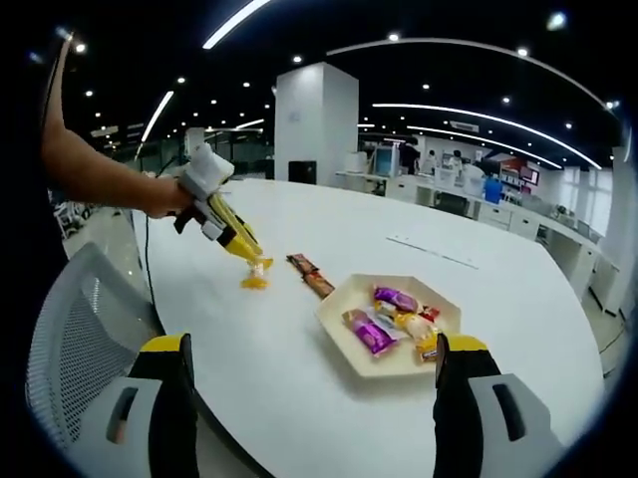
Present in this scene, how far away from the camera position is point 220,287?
35.0 cm

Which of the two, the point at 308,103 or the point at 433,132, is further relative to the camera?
the point at 433,132

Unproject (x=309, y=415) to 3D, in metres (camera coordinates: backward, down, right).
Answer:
(-0.155, 0.170, -0.006)

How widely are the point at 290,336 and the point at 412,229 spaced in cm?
58.5

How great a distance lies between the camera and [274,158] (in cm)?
325.9

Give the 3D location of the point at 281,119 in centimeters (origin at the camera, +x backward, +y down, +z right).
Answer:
(-295.8, -198.7, -54.6)

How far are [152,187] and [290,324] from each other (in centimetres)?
30.2

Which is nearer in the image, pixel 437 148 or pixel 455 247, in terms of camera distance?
pixel 455 247

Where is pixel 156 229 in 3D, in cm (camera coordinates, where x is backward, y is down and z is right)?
(-61.9, -5.0, -59.3)

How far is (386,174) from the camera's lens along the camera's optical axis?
237.1 centimetres

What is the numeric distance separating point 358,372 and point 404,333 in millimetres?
94

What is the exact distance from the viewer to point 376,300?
313 mm

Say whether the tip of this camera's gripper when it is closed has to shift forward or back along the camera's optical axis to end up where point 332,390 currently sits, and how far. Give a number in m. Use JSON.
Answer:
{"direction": "forward", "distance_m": 0.057}

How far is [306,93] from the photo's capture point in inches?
99.89

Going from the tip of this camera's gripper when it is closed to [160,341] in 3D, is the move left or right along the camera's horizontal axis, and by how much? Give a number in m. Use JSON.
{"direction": "left", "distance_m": 0.089}

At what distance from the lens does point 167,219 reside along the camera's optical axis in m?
0.730

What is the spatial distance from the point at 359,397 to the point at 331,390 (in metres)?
0.031

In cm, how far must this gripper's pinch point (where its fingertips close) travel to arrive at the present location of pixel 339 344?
11.0

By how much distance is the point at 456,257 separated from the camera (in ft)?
1.581

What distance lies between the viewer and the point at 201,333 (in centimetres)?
24.5

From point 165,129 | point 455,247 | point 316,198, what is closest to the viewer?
point 455,247

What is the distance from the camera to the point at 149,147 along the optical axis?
13.672 feet

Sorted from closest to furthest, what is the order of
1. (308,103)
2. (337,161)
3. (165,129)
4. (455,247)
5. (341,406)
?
1. (341,406)
2. (455,247)
3. (308,103)
4. (337,161)
5. (165,129)

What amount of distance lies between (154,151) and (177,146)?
30.69 inches

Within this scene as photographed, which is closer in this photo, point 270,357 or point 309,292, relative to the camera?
point 270,357

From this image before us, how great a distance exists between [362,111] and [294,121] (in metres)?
3.030

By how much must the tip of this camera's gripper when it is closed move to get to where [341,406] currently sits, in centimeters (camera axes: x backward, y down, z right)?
(-3.8, 11.2, 1.5)
